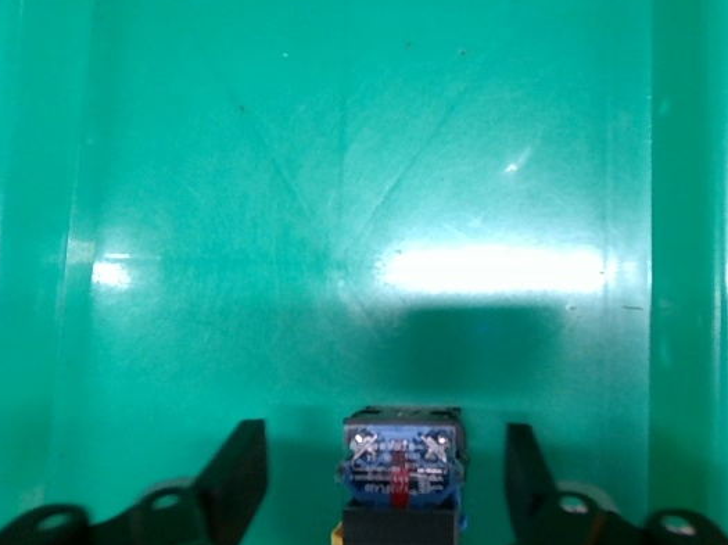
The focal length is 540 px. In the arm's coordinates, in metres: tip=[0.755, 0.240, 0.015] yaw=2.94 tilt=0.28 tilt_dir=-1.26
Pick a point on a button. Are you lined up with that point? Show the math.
Button: at (397, 483)
Going straight down, the gripper lands at: (389, 447)
Error right in the image: about 0.005 m
Error up in the image: about -0.007 m
Image right, in the arm's axes = (cos(yaw), sin(yaw)) = (cos(2.94), sin(2.94)) = (-0.980, 0.200)
Image up, in the arm's axes = (-sin(yaw), cos(yaw)) = (-0.200, -0.980)
Move = error right * image right + error up * image up = 0.005 * (-0.980, 0.200) + (-0.007) * (-0.200, -0.980) = (-0.003, 0.008) m
Goal = tip + move = (0.755, 0.240) + (-0.003, 0.008) = (0.752, 0.248) m
Distance to move = sqrt((-0.003)^2 + 0.008^2) = 0.009 m
Lined up (within 0.02 m)? 0.009 < 0.02, so yes
